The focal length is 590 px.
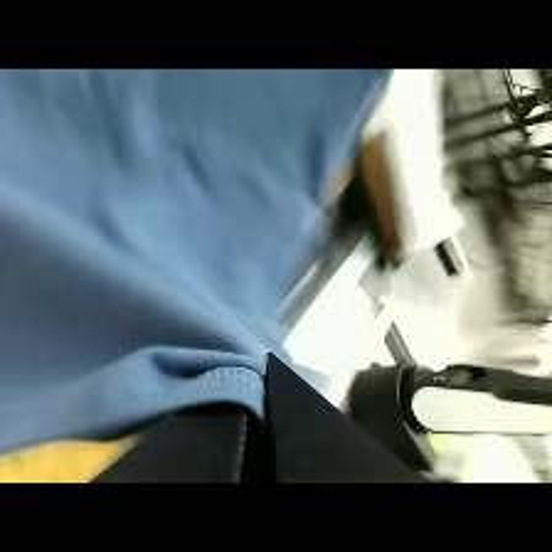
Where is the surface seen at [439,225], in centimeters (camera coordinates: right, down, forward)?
(27.2, -9.0, 88.4)

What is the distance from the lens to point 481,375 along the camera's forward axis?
698 millimetres

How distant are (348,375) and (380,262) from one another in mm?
213

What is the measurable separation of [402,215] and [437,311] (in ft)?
0.77

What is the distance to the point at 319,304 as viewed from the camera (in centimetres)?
77.2

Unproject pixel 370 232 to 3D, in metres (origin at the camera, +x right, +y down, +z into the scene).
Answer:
(0.171, -0.079, 0.890)

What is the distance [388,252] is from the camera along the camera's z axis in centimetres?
90.8

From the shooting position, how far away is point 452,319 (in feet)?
3.44

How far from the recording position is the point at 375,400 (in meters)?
0.73

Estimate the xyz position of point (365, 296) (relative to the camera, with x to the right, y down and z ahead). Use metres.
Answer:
(0.157, 0.017, 0.855)

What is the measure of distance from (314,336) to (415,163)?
0.993ft

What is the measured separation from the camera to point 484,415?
665 mm

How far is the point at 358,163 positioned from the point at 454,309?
0.37 metres

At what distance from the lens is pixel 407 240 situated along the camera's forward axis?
2.829 feet

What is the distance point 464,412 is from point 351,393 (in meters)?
0.14

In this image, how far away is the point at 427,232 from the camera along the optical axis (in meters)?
0.86

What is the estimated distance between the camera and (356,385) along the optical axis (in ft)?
2.47

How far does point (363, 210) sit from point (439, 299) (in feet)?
0.84
